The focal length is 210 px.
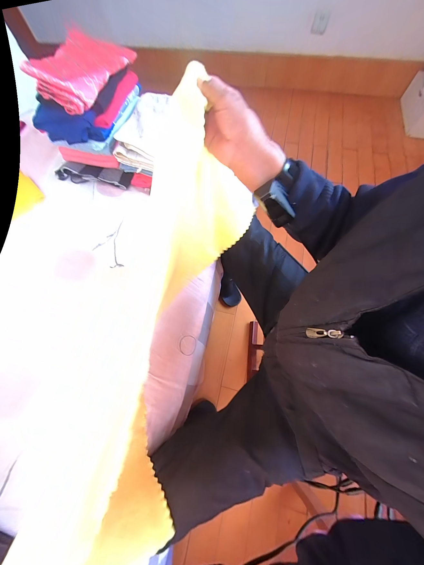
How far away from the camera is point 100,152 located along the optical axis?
57.5 centimetres

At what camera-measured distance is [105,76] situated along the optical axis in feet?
1.610

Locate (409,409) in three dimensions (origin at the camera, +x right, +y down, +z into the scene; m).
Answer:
(0.150, 0.097, 0.159)

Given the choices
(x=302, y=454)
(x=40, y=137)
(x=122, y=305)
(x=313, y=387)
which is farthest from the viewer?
(x=40, y=137)

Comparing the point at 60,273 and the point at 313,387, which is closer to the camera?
the point at 313,387

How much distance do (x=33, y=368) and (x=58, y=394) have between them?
0.079 metres

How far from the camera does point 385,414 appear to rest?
169 millimetres

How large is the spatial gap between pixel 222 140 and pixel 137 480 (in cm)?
54.7

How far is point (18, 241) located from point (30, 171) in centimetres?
26.1

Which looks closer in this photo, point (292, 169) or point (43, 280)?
point (292, 169)

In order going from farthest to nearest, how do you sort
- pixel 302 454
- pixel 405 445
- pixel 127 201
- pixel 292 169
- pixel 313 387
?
pixel 127 201
pixel 302 454
pixel 292 169
pixel 313 387
pixel 405 445

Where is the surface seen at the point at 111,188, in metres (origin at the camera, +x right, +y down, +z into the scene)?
(-0.295, -0.277, 0.619)

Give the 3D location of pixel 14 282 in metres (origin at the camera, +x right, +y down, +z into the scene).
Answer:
(-0.492, 0.000, 0.524)

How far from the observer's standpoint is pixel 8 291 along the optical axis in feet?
1.687

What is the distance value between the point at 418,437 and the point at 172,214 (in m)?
0.464

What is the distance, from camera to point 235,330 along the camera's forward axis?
941mm

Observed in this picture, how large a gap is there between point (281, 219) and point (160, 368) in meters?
0.380

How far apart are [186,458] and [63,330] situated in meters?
0.368

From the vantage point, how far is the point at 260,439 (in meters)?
0.380

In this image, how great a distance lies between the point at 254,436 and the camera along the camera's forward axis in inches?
15.09

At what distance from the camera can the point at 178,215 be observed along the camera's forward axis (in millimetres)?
451

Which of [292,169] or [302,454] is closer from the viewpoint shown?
[292,169]

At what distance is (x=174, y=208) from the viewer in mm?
450
